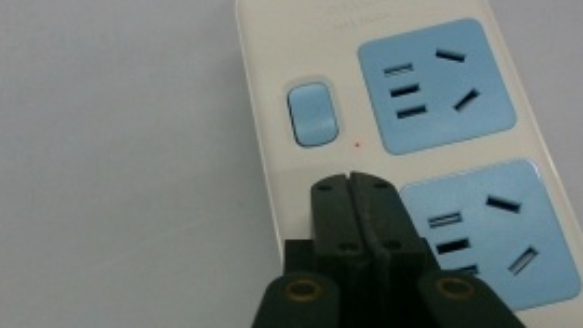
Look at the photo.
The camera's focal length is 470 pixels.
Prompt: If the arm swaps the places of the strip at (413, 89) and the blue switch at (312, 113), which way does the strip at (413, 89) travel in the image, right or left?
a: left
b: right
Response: a

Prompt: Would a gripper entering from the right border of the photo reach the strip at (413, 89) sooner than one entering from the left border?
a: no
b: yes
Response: b

